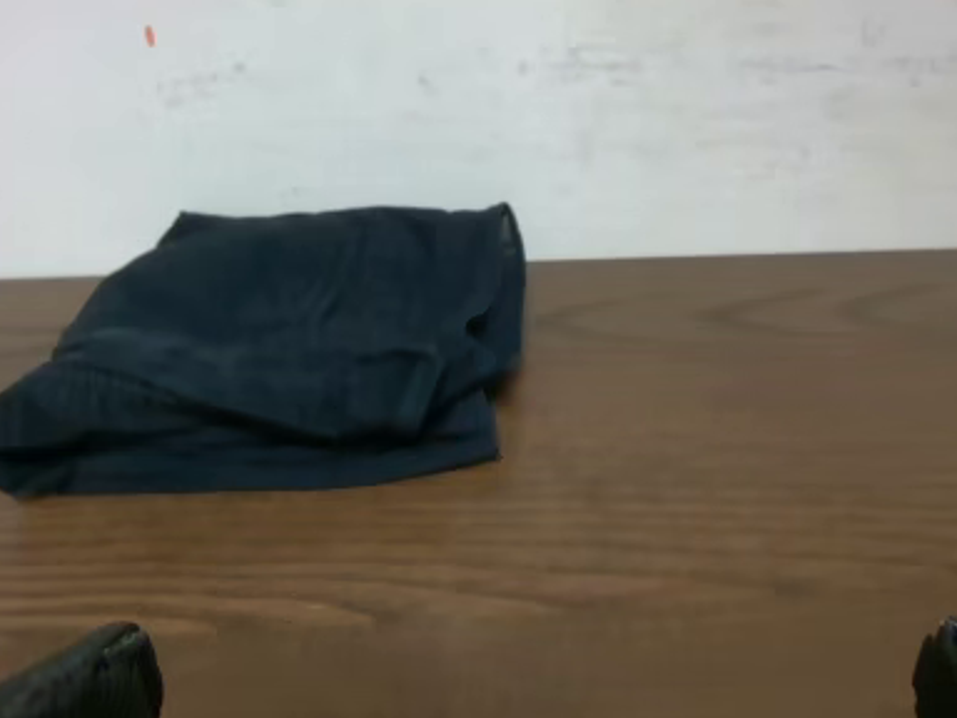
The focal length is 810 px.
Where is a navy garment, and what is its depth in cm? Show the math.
Pixel: (282, 360)
Edges: (53, 355), (519, 343)
Size in pixels = √((519 − 53)² + (355 − 343)²) = 466 px
Actual size ≈ 23.4 cm
Distance = focal length × actual size / size in pixels = 810 × 23.4 / 466 = 40.7 cm
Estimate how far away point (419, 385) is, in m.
0.376
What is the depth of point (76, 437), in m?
0.361
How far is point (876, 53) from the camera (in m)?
0.554
